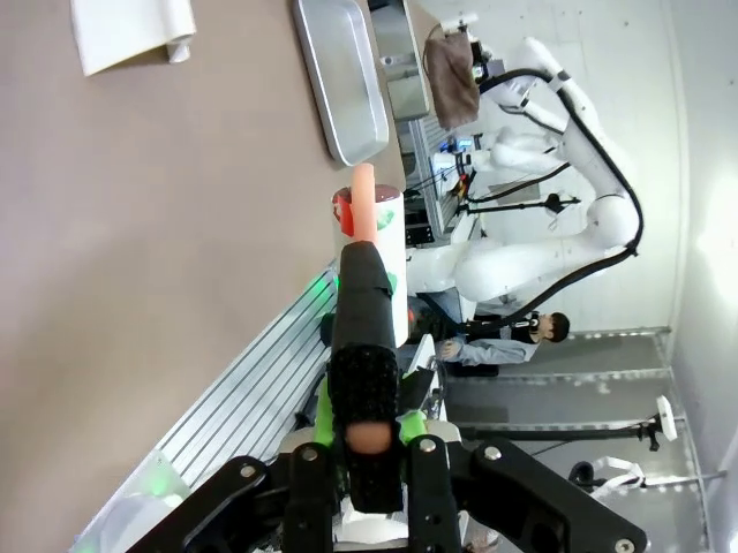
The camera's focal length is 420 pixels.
For pixel [650, 387] and pixel [624, 305], which is farther from the camera? Answer in a sentence. I think pixel [624, 305].
Find the distance between pixel [650, 387] and pixel [115, 402]. Answer in a sentence. I get 4.18 m.
In terms of distance to the camera, which is greater: pixel [430, 189] or pixel [115, 402]? Answer in a sentence. I'd go with pixel [430, 189].
